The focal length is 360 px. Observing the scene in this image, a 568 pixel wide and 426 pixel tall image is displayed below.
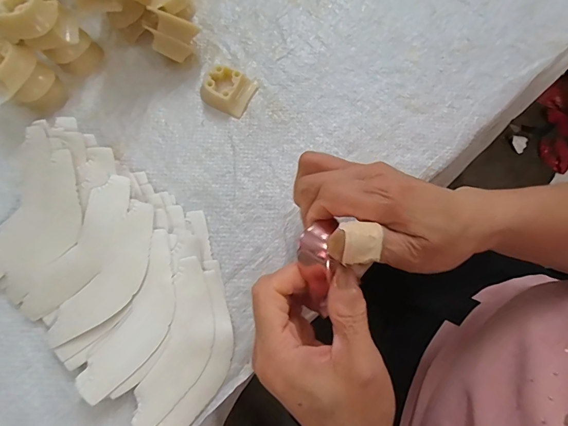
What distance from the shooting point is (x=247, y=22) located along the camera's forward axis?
0.349 m

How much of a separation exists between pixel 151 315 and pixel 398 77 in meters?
0.293

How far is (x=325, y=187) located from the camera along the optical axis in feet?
0.662

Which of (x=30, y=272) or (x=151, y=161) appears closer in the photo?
(x=30, y=272)

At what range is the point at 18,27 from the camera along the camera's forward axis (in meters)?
0.276

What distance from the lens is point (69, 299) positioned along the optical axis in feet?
0.857

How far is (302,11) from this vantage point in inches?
13.89

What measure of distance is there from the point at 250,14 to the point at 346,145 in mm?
166

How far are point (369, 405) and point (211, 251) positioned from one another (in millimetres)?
160

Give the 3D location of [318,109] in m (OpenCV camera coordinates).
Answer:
(0.031, -0.094, 0.325)

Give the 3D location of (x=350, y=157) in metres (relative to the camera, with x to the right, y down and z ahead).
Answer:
(0.057, -0.048, 0.310)

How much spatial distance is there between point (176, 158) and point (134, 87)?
0.082m

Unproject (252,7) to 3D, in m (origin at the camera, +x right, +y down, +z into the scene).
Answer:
(-0.031, -0.201, 0.354)

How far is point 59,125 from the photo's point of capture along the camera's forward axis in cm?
27.0

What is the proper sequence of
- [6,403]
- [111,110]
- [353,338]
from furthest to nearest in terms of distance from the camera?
[111,110]
[6,403]
[353,338]

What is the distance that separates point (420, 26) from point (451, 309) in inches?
10.75

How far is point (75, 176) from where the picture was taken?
263mm

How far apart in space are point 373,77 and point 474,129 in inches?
3.98

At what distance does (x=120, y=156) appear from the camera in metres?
0.308

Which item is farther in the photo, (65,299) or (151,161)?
(151,161)

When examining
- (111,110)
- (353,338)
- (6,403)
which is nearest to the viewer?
(353,338)

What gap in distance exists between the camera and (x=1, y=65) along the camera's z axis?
279mm

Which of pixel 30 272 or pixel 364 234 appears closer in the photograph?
pixel 364 234
